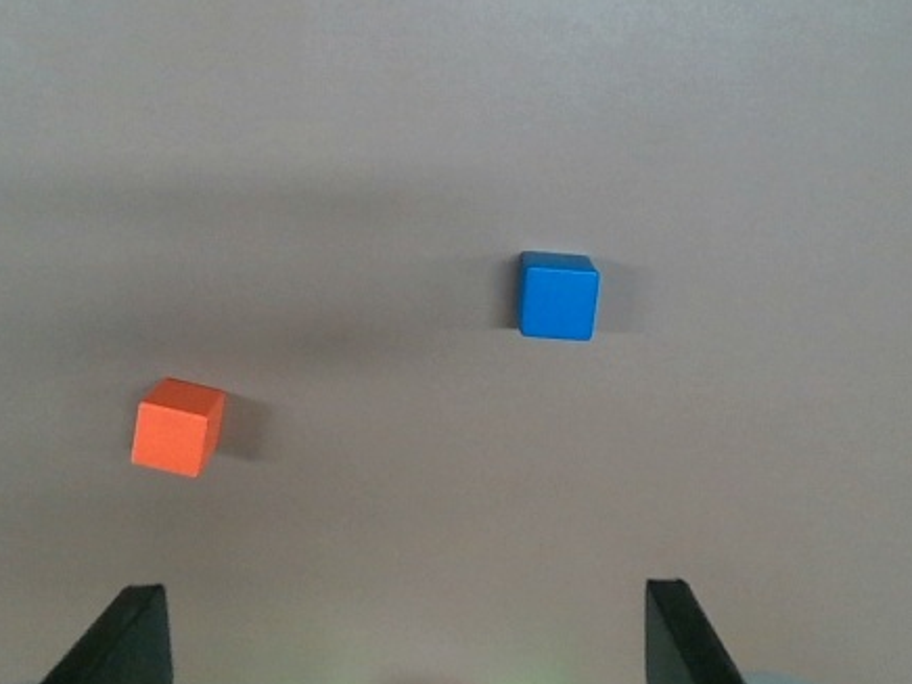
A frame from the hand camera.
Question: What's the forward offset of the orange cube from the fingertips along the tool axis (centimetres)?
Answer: Approx. 40.3 centimetres

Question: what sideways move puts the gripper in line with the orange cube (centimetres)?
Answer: Left: 18.5 centimetres

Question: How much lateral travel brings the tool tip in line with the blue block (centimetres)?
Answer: Right: 8.1 centimetres

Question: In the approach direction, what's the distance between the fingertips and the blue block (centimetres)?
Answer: Approx. 38.1 centimetres

